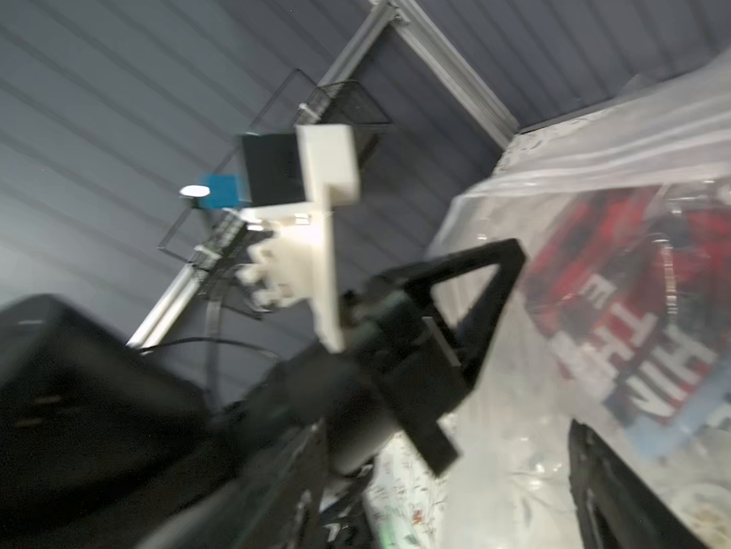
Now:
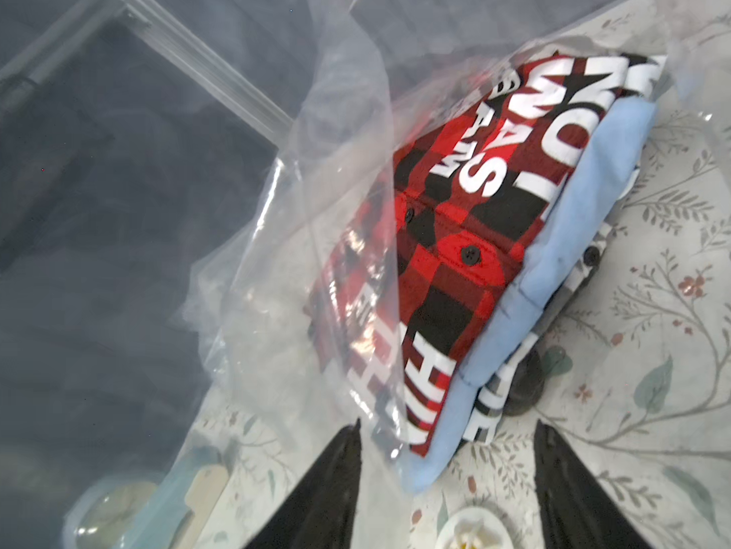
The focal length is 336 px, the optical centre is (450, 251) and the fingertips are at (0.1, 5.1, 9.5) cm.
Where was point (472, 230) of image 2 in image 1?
out of view
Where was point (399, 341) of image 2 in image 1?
[648, 328]
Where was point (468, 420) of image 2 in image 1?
[715, 408]
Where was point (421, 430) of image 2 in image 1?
[668, 405]
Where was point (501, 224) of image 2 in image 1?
out of view
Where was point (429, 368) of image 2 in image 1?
[685, 355]
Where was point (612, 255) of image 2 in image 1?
out of view
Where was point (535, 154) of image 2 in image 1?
out of view
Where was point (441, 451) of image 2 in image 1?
[682, 428]
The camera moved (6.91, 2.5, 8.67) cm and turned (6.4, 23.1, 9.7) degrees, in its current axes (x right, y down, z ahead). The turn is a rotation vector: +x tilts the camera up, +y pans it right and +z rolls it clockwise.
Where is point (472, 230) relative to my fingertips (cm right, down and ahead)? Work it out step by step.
Match in image 1: out of view, so can't triangulate
Estimated depth ≈ 21.8 cm
Right of the camera = (x − centre x) × depth / focal length = (472 − 450) × 21.8 / 336 = 1.4 cm
Down from the camera = (y − centre y) × depth / focal length = (230 − 251) × 21.8 / 336 = -1.4 cm
From the fingertips = (right, down, depth) − fingertips = (1.4, -1.4, 21.8) − (0.1, 5.1, 9.5) = (1.3, -6.5, 12.3) cm
If I closed now, would that point be between the fingertips? no
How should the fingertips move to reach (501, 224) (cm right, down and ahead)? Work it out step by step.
Match in image 1: out of view, so can't triangulate
Estimated depth ≈ 20.9 cm
Right of the camera = (x − centre x) × depth / focal length = (501 − 450) × 20.9 / 336 = 3.2 cm
Down from the camera = (y − centre y) × depth / focal length = (224 − 251) × 20.9 / 336 = -1.7 cm
From the fingertips = (right, down, depth) − fingertips = (3.2, -1.7, 20.9) − (0.1, 5.1, 9.5) = (3.1, -6.8, 11.4) cm
If I closed now, would that point be between the fingertips? no
